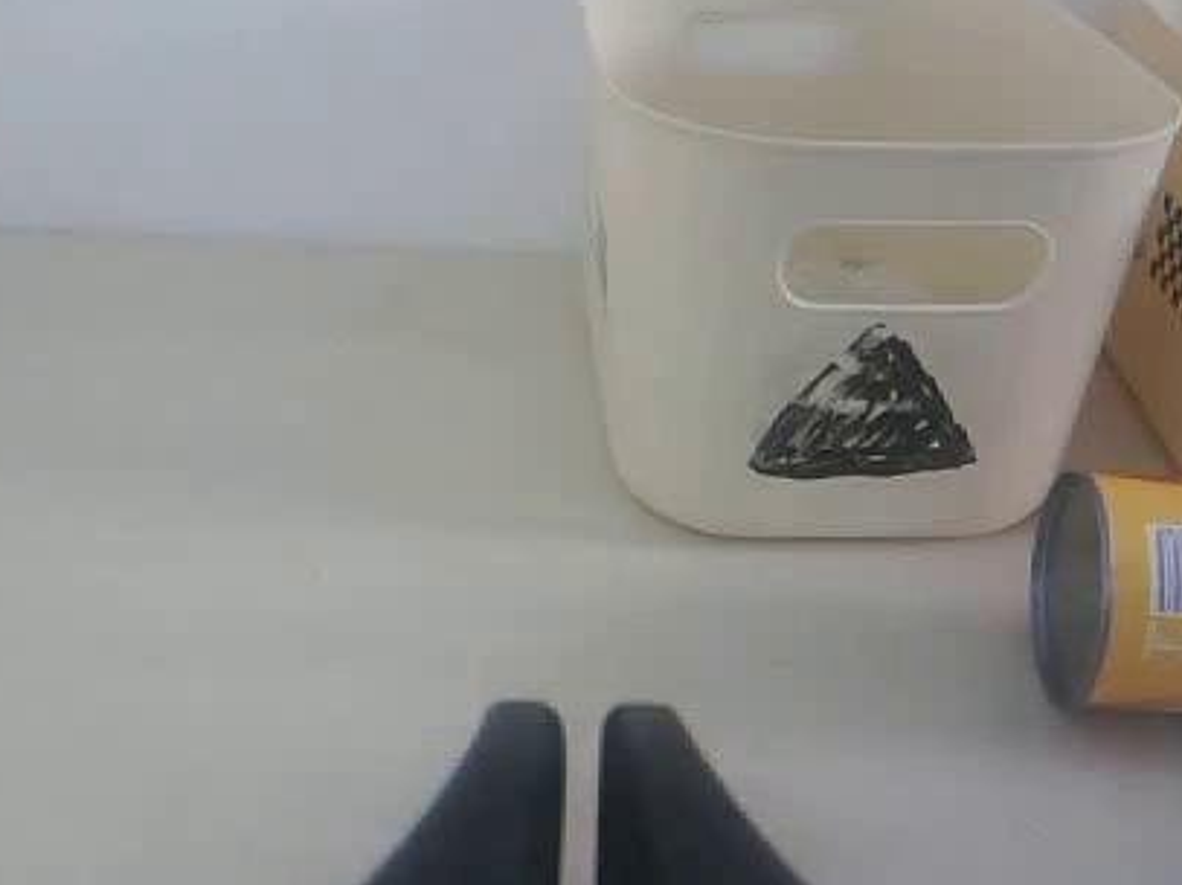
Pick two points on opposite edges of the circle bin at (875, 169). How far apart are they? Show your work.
Physical size ≈ 16.8 cm
Edges: (593, 242), (1131, 242)
Size in pixels = 1131 - 593 = 538 px
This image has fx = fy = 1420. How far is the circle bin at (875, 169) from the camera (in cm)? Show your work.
Distance = focal length × physical size / size in pixels = 1420 × 16.8 / 538 = 44.3 cm
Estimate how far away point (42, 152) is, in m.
0.674
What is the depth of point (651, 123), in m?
0.411
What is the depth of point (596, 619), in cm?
45.0
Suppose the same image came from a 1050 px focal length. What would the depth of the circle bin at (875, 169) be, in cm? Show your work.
Distance = focal length × physical size / size in pixels = 1050 × 16.8 / 538 = 32.8 cm
